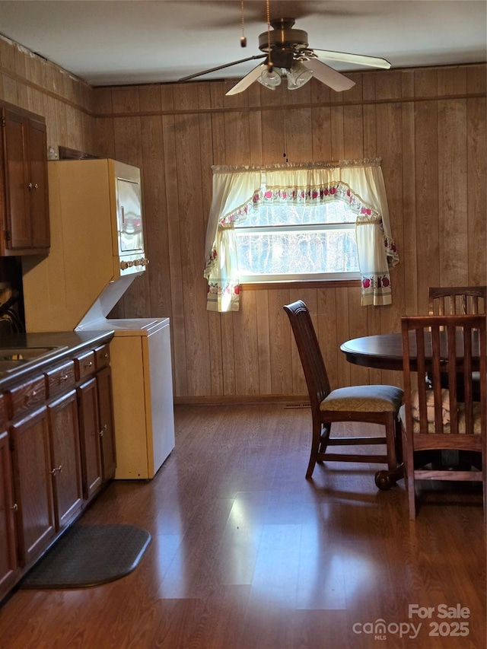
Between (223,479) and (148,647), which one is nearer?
(148,647)

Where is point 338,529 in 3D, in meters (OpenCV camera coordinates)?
(0.43, 0.93, 3.37)

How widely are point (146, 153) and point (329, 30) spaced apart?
6.37 ft

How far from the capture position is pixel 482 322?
10.5ft

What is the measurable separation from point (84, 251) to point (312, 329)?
1.38 metres

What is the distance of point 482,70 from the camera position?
555cm

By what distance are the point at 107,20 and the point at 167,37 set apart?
1.69 feet

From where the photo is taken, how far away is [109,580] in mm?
2961

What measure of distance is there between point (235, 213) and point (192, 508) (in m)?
2.76

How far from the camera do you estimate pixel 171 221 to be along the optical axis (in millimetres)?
5945

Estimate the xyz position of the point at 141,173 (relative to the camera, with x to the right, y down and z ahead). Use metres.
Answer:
(-0.82, -1.21, 5.93)

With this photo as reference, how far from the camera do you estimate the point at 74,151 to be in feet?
16.8

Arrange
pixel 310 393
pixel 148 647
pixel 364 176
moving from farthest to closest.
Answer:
1. pixel 364 176
2. pixel 310 393
3. pixel 148 647

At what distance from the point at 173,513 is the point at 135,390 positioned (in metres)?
0.77

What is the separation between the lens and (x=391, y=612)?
261cm

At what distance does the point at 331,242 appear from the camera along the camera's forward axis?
19.2 ft

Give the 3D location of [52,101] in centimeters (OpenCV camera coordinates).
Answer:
(-129, -151, 502)

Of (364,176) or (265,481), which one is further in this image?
(364,176)

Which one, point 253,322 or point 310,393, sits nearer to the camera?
point 310,393

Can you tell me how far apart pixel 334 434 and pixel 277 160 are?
2192 mm

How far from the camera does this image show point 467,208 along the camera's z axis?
5711 mm

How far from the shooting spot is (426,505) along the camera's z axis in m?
3.61

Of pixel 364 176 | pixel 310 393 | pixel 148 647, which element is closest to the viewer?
pixel 148 647
